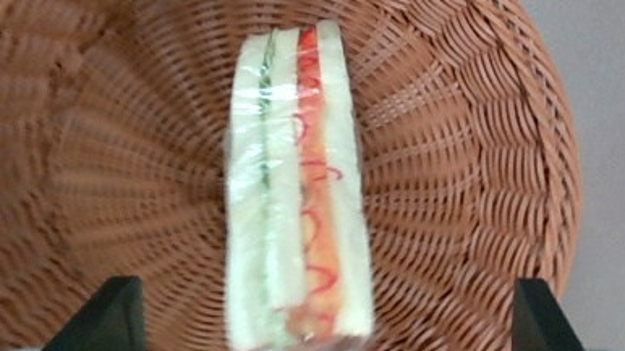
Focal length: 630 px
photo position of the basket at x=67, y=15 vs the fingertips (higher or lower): higher
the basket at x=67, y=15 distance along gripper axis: 13.5 centimetres
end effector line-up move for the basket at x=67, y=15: 13.0 centimetres left; 6.3 centimetres up
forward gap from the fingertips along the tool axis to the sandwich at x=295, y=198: 6.9 centimetres
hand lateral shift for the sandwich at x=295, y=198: 1.9 centimetres left
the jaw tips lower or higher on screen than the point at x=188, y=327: higher
